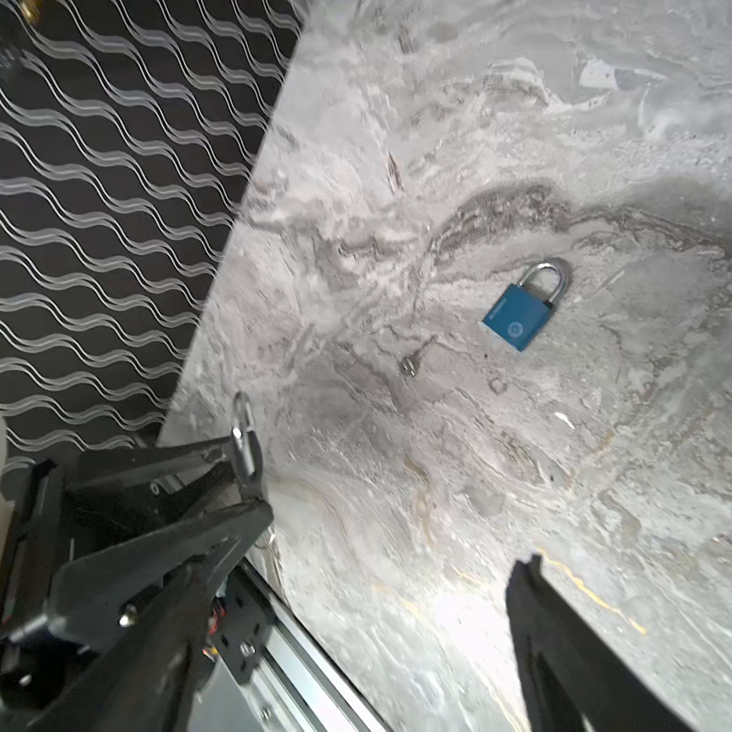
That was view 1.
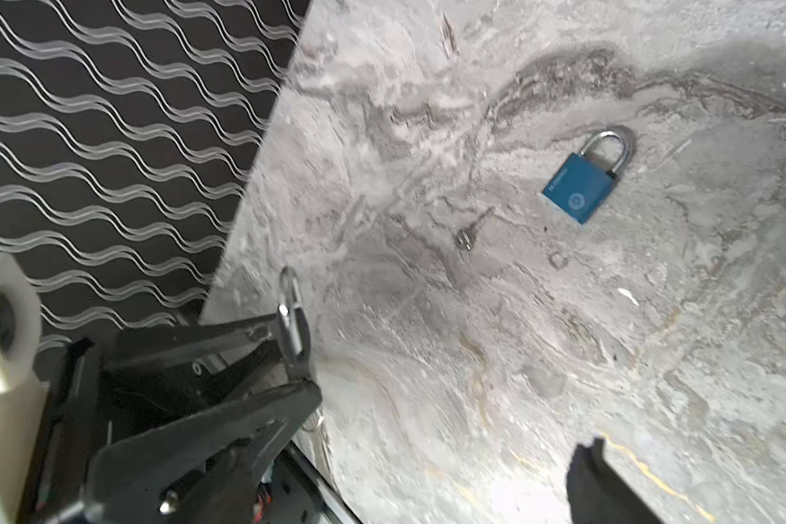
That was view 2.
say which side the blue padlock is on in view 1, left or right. right
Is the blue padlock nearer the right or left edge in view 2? right
